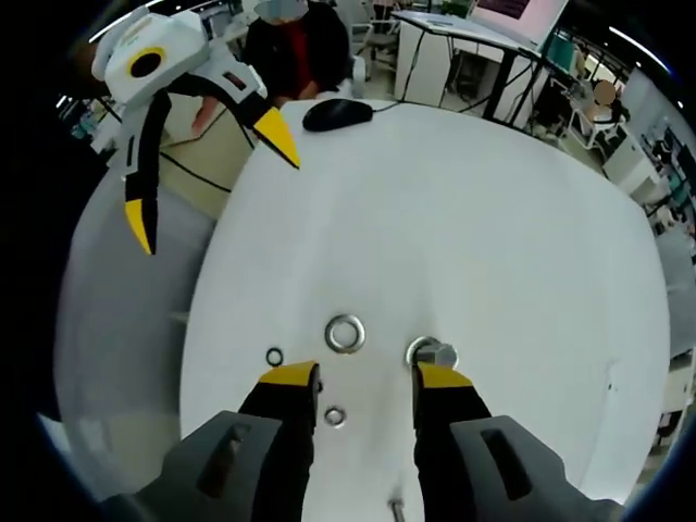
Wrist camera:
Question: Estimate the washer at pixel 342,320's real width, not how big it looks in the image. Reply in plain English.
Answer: Approximately 0.035m.

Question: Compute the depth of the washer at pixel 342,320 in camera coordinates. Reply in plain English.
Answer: About 0.203m from the camera.

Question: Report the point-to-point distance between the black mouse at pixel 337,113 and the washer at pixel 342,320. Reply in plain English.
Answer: 0.287m

